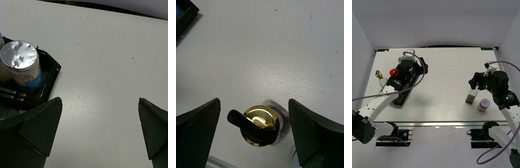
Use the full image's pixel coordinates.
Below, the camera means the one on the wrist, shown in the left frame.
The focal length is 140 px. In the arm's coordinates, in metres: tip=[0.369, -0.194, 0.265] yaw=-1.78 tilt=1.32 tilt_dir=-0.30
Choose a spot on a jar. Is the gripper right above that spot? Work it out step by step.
Jar: pixel (19, 57)
Going straight down, the gripper lands at: (69, 127)
Error right in the picture ≈ -0.114 m
Error up in the picture ≈ 0.091 m
Picture right, in the arm's axes = (cos(yaw), sin(yaw)) = (cos(-1.78), sin(-1.78)) = (-0.208, -0.978)
Picture up, in the arm's axes = (-sin(yaw), cos(yaw)) = (0.978, -0.208)
Move = error right × picture right + error up × picture up = -0.114 × (-0.208, -0.978) + 0.091 × (0.978, -0.208) = (0.113, 0.093) m
Target = tip + move = (0.369, -0.194) + (0.113, 0.093) = (0.482, -0.101) m
Distance to move = √(0.113² + 0.093²) = 0.146 m
Lined up (within 0.02 m)? 0.146 ≥ 0.02, so no
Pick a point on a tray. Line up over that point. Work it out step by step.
Tray: pixel (51, 70)
Going straight down, the gripper lands at: (69, 127)
Error right in the picture ≈ -0.068 m
Error up in the picture ≈ 0.132 m
Picture right, in the arm's axes = (cos(yaw), sin(yaw)) = (cos(-1.78), sin(-1.78)) = (-0.208, -0.978)
Picture up, in the arm's axes = (-sin(yaw), cos(yaw)) = (0.978, -0.208)
Move = error right × picture right + error up × picture up = -0.068 × (-0.208, -0.978) + 0.132 × (0.978, -0.208) = (0.143, 0.039) m
Target = tip + move = (0.369, -0.194) + (0.143, 0.039) = (0.512, -0.155) m
Distance to move = √(0.143² + 0.039²) = 0.148 m
Already lined up (within 0.02 m)? 0.148 ≥ 0.02, so no
